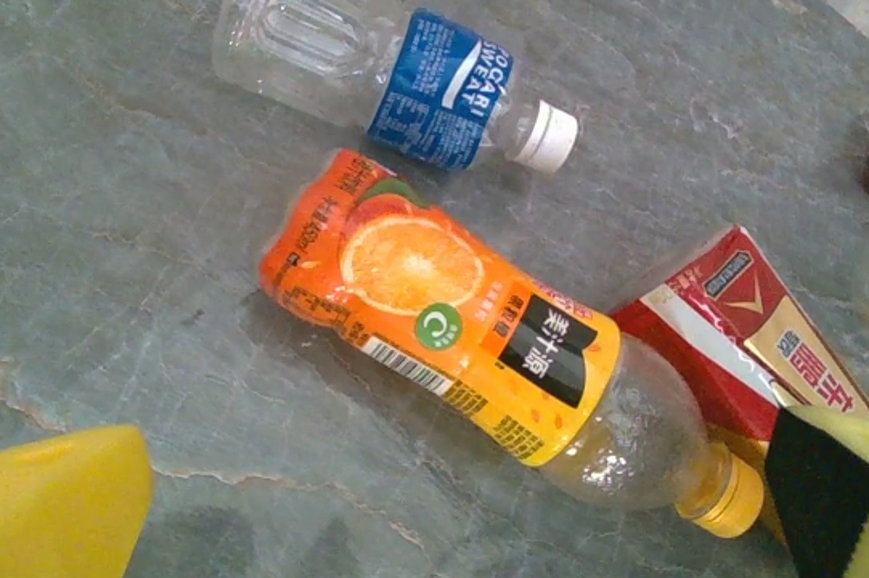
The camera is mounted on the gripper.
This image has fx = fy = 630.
1. To drag a selection box from the center of the orange juice bottle at (368,264) to the center of the white-capped blue-labelled bottle at (307,36) in top-origin pixel coordinates, would the y displacement be negative or positive?
Negative
2. If the gripper slid straight sideways into the white-capped blue-labelled bottle at (307,36), which side of the white-capped blue-labelled bottle at (307,36), as the camera sees it, would take the hit, right or left?
Right
